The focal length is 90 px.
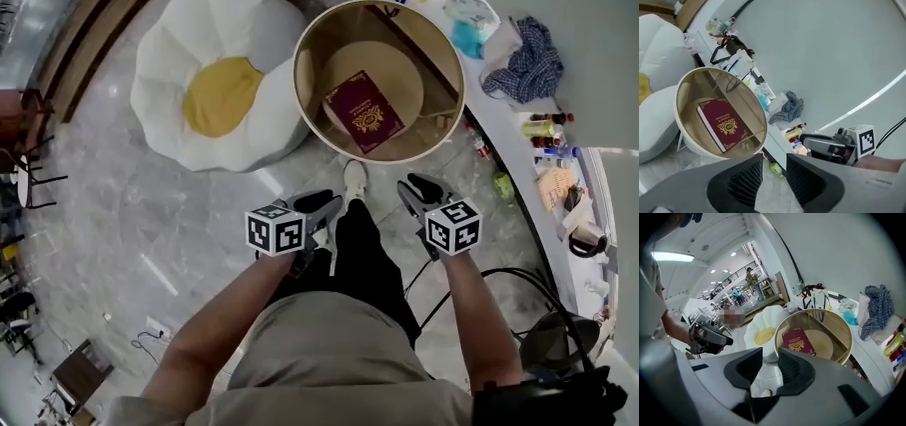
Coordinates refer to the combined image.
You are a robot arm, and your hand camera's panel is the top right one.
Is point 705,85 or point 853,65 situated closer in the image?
point 705,85

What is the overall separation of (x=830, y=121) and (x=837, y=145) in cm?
88.9

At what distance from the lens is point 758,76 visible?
3.372ft

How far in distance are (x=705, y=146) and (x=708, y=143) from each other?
15mm

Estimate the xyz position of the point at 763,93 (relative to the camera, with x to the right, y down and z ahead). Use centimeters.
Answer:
(-9.0, -12.8, 95.8)

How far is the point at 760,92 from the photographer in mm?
946

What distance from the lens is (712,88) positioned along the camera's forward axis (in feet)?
2.265

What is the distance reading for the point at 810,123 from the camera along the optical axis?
3.219 ft

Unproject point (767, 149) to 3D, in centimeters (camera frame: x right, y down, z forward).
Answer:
(-6.5, 53.1, 108.2)

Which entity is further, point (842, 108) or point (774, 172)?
point (774, 172)

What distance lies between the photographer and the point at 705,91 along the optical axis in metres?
0.650

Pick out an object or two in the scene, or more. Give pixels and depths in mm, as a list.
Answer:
- book (724, 124): 388 mm

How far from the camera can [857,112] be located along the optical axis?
80.2 centimetres

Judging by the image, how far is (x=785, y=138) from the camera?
0.975m

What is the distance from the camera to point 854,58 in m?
0.671

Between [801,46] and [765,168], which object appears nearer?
[801,46]

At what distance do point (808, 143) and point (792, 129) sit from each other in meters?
0.793

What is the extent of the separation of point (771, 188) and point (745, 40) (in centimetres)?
175.3
